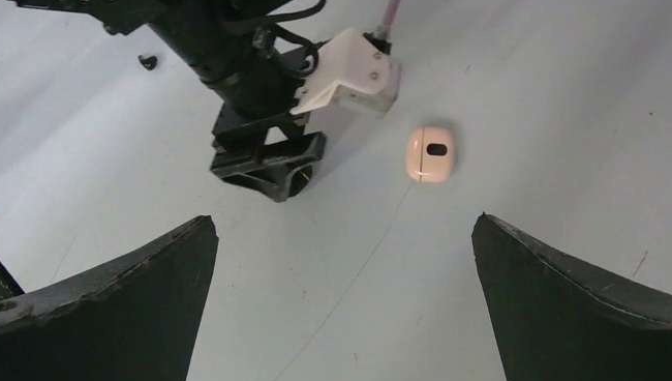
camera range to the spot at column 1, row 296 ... 46.1 centimeters
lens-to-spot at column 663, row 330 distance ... 6.1 centimeters
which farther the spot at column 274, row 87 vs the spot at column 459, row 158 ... the spot at column 459, row 158
